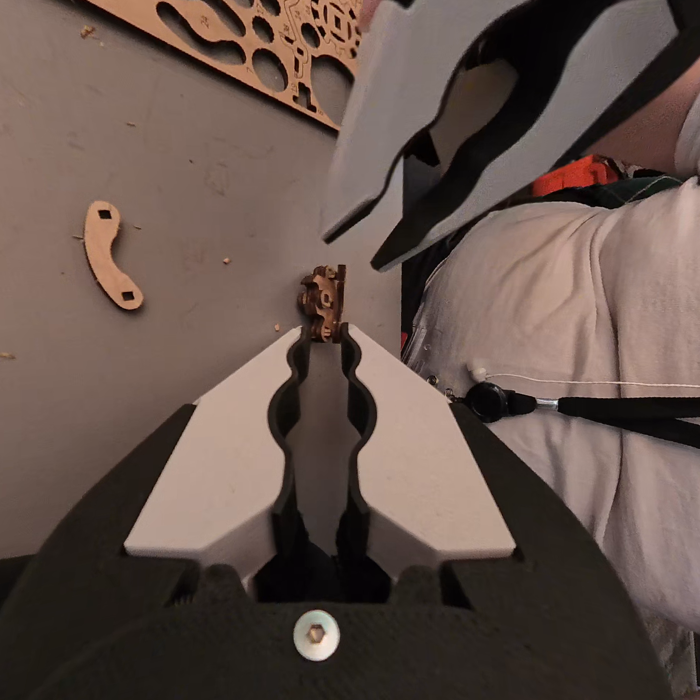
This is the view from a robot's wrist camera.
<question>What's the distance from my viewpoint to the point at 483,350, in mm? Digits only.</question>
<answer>318</answer>
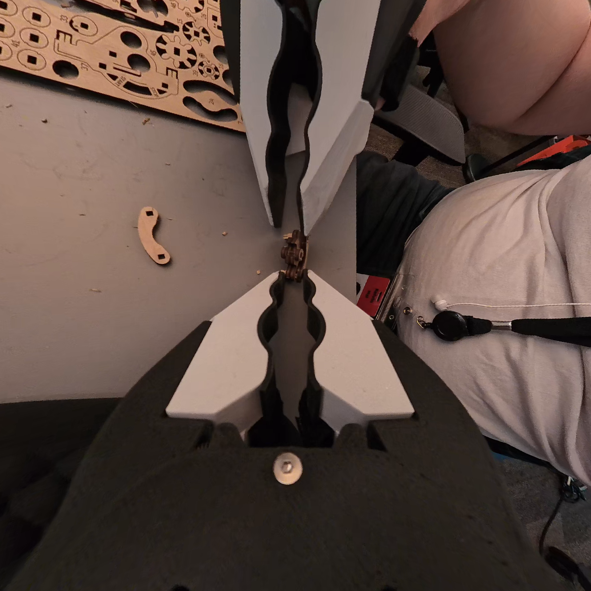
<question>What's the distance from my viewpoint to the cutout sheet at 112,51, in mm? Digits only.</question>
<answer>134</answer>
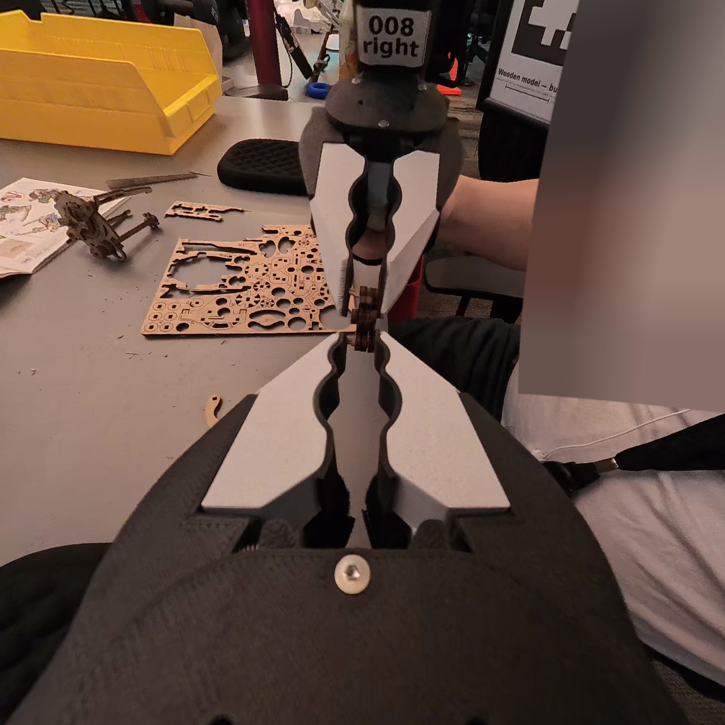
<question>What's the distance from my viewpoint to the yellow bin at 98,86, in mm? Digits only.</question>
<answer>374</answer>
